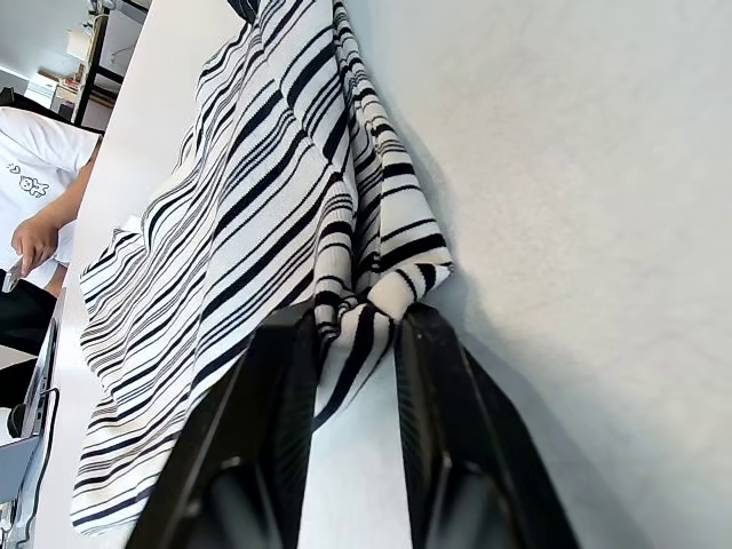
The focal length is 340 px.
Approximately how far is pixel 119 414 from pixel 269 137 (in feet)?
0.679

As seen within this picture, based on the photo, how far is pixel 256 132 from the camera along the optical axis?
0.171 m

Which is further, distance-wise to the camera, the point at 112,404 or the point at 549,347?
the point at 112,404

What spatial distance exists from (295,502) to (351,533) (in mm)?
40

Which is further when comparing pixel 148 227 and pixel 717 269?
pixel 148 227

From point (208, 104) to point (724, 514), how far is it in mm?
308

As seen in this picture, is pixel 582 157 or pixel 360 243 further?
pixel 360 243

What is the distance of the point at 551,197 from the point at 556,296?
0.024m

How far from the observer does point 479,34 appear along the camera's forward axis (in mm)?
105

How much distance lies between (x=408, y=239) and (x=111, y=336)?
29.2 centimetres

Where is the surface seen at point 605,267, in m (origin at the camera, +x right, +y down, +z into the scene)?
(0.050, -0.005, 0.073)

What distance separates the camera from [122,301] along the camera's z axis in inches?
11.14

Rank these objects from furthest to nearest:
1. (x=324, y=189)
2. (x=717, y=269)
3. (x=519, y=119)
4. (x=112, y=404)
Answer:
(x=112, y=404) > (x=324, y=189) > (x=519, y=119) > (x=717, y=269)

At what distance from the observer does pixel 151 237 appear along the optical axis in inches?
10.54

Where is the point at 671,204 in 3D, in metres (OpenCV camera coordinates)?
(0.059, -0.017, 0.067)

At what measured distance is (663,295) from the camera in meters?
0.066

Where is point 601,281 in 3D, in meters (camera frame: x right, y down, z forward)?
(0.049, -0.002, 0.073)

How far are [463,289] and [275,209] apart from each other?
0.303 ft

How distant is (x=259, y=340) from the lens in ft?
0.231

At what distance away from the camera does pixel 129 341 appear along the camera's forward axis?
25.1 cm

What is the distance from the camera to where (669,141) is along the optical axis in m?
0.069

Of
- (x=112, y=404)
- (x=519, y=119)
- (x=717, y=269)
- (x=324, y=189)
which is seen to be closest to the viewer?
(x=717, y=269)

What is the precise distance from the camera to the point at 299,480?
71mm
